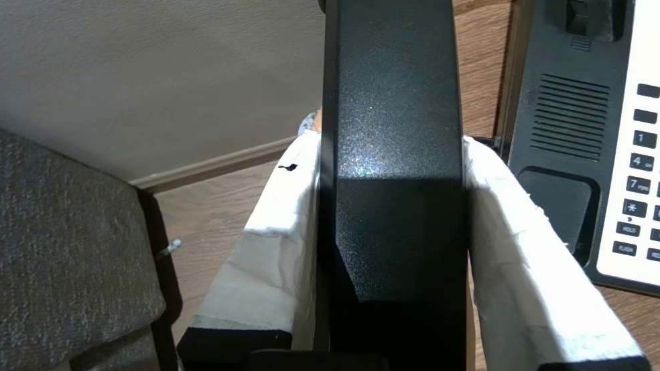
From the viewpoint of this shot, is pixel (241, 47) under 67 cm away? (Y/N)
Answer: Y.
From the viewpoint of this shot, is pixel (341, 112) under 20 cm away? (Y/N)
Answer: Y.
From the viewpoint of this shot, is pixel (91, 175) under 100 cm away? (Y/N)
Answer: Y.
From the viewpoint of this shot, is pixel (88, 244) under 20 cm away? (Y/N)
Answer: N.
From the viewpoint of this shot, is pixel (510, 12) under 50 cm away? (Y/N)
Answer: Y.
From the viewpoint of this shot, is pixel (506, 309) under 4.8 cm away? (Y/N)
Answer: N.
